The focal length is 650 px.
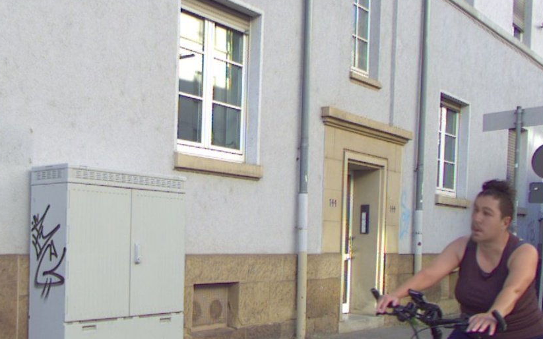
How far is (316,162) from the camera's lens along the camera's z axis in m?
9.04

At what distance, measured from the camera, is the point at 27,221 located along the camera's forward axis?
5.21m

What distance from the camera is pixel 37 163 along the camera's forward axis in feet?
17.1

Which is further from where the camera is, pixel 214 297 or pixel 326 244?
pixel 326 244

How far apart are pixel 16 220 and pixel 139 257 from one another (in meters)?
1.08

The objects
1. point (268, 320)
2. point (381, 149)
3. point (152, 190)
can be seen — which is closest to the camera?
point (152, 190)

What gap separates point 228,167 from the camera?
740cm

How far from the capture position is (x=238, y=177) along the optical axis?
7617 mm

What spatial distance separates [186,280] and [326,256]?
9.27 ft

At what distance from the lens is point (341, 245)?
9472mm

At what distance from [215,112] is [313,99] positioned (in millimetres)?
1437

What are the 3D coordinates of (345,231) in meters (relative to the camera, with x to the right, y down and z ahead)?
(1.01, 0.84, 9.57)

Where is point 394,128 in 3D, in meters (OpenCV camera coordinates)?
(1.79, -0.57, 10.70)

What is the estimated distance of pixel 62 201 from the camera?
16.3ft

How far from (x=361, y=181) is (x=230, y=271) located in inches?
158

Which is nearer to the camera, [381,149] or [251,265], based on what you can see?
[251,265]

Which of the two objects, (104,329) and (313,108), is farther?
(313,108)

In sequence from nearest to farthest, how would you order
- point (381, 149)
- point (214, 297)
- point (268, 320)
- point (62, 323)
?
1. point (62, 323)
2. point (214, 297)
3. point (268, 320)
4. point (381, 149)

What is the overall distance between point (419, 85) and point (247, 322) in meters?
5.68

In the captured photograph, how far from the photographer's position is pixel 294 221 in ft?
28.0

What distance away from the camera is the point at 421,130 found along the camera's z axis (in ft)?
38.6

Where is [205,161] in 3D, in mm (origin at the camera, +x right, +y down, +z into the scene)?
(-694, -78, 7038)

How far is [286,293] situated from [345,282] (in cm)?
152
